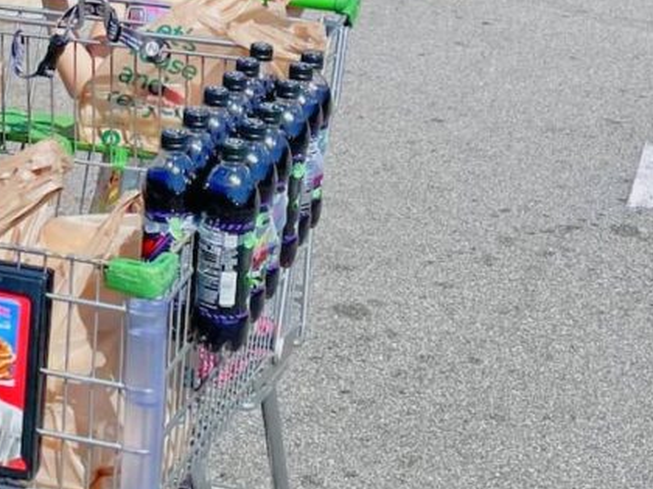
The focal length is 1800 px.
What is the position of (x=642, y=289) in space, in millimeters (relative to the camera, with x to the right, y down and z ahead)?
(1050, 150, 6116)

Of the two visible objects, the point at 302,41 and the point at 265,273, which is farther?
the point at 302,41

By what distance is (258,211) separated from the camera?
9.63 feet

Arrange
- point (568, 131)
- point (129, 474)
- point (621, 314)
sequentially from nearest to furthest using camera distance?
point (129, 474) → point (621, 314) → point (568, 131)

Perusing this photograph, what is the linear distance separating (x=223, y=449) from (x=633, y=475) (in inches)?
42.3

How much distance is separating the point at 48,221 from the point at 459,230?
3.72 metres

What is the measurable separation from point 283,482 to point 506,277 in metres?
2.45

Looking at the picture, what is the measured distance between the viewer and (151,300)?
2.65 m

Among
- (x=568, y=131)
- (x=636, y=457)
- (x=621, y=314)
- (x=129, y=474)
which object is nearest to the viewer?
(x=129, y=474)

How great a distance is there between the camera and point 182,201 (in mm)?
2834

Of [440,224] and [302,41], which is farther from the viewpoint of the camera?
[440,224]

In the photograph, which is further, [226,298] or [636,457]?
[636,457]

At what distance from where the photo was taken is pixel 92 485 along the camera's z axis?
2.81 m

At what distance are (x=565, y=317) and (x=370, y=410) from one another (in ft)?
3.37

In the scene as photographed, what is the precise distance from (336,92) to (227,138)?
0.73 m

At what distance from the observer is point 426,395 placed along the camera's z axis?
518cm

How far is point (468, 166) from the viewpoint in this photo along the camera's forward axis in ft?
24.0

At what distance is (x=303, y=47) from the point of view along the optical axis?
362 centimetres

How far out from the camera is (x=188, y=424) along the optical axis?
2.99 meters

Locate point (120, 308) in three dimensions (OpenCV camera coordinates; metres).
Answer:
(-0.30, 0.09, 2.65)

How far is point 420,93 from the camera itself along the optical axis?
27.6 feet

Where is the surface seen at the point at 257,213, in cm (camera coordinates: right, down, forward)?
(-11, -5, 292)

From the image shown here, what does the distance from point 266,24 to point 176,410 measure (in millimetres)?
1054
